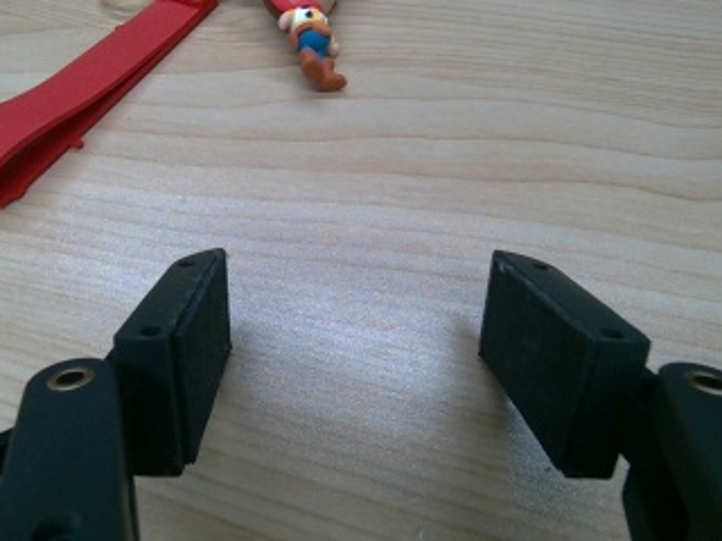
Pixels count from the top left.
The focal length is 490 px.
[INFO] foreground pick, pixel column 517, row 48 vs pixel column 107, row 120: pixel column 107, row 120
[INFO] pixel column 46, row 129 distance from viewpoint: 0.122 metres
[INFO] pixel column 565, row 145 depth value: 0.144 metres
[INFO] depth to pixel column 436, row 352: 0.111 metres
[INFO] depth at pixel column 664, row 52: 0.168 metres
